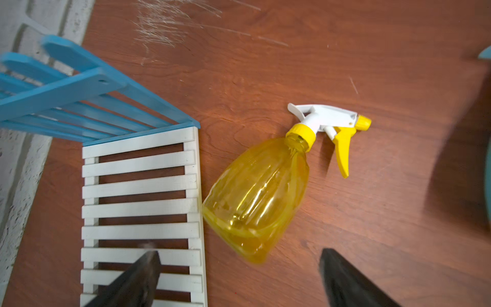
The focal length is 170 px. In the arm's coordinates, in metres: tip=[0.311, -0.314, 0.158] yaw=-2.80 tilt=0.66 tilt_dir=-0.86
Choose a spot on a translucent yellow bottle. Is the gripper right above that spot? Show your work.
Translucent yellow bottle: at (260, 192)
Spot straight below the gripper: (261, 227)
Gap right in the image: about -0.001 m
Gap up in the image: about 0.030 m
Image right, in the arm's axes = (cos(yaw), sin(yaw)) = (cos(-2.80), sin(-2.80)) = (-0.942, -0.335)
Image up, in the arm's axes = (-sin(yaw), cos(yaw)) = (0.335, -0.942)
Move = gap right * image right + gap up * image up = -0.001 * (-0.942, -0.335) + 0.030 * (0.335, -0.942) = (0.011, -0.028) m
Target = tip + move = (0.311, -0.314) + (0.011, -0.028) = (0.322, -0.342) m
Length of the move = sqrt(0.011^2 + (-0.028)^2) = 0.030 m
Lined up (within 0.02 m)? 0.030 >= 0.02, so no
